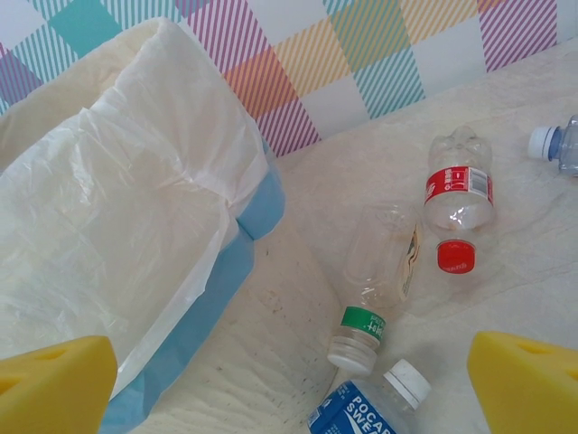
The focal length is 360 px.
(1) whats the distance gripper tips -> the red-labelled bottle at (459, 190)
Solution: About 287 millimetres
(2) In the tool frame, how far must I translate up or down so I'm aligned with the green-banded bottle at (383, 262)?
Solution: Down 104 millimetres
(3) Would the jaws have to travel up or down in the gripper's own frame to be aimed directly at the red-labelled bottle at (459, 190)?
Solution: Down
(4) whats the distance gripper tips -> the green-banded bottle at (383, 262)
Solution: About 242 millimetres
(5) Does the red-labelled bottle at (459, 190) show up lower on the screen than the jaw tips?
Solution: No
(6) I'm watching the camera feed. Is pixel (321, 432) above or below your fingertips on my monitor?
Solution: Below
